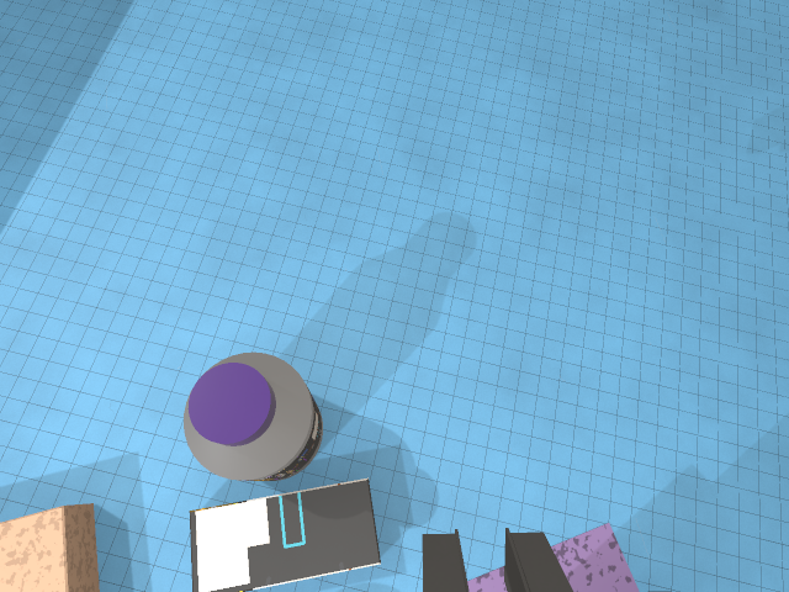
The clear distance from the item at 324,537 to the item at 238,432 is 0.007 metres.
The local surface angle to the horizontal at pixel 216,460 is 57°.
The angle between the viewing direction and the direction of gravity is 20°.
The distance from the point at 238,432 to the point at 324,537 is 0.103 metres.
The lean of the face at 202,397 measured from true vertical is 90°.
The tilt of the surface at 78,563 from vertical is 0°.
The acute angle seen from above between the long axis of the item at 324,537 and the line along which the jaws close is 9°.
